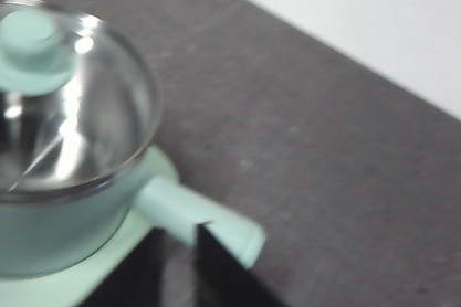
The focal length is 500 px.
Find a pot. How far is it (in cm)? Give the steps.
Location: (17, 108)
Edge pixels: (59, 8), (70, 264)
Apparent size = √((70 − 59)² + (264 − 8)²) = 256 px
Real size ≈ 16.8 cm
Distance from the camera = focal length × real size / apparent size = 500 × 16.8 / 256 = 32.8 cm
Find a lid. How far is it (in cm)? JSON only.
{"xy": [53, 124], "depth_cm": 31.0}
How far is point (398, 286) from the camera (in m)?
0.439
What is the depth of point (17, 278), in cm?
30.0
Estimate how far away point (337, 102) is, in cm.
60.3
